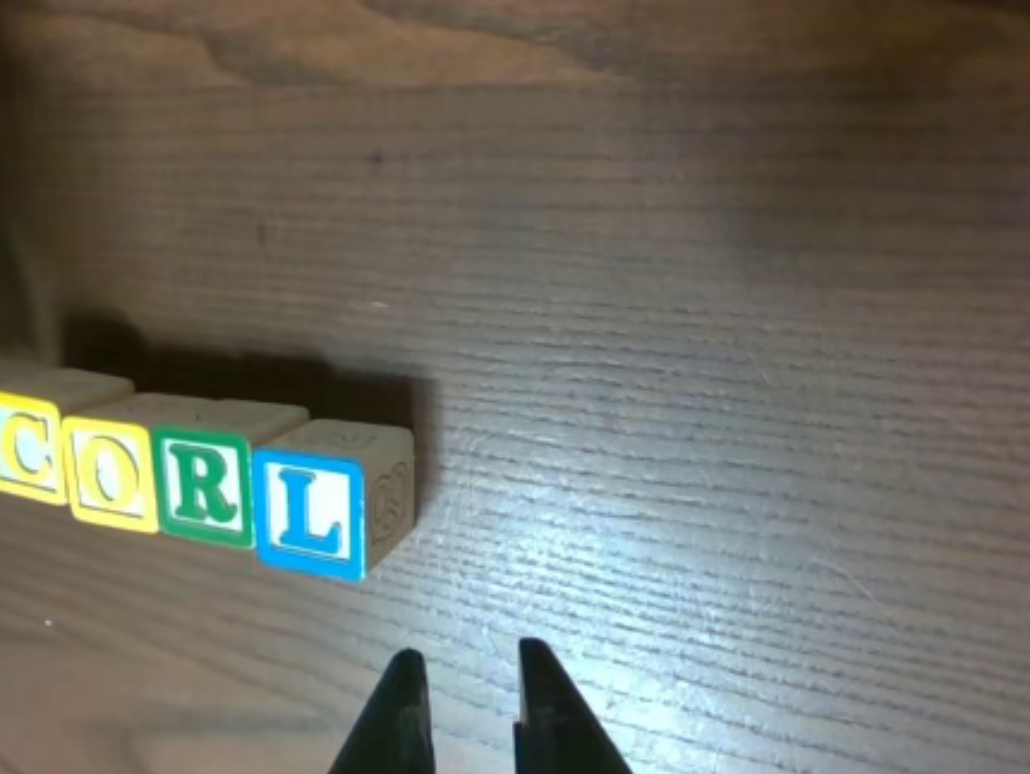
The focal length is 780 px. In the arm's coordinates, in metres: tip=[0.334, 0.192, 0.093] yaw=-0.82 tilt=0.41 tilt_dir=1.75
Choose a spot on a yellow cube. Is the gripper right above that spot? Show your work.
Yellow cube: at (22, 408)
Where the gripper would land: (600, 488)
Gap right in the image ≈ -0.152 m
Gap up in the image ≈ 0.015 m
Image right, in the arm's axes = (cos(yaw), sin(yaw)) = (cos(-0.82), sin(-0.82)) = (0.682, -0.731)
Image up, in the arm's axes = (-sin(yaw), cos(yaw)) = (0.731, 0.682)
Move = gap right × image right + gap up × image up = -0.152 × (0.682, -0.731) + 0.015 × (0.731, 0.682) = (-0.093, 0.121) m
New position = tip + move = (0.334, 0.192) + (-0.093, 0.121) = (0.241, 0.313) m
Distance to move = √((-0.093)² + 0.121²) = 0.153 m
Lined up (within 0.02 m)? 0.153 ≥ 0.02, so no
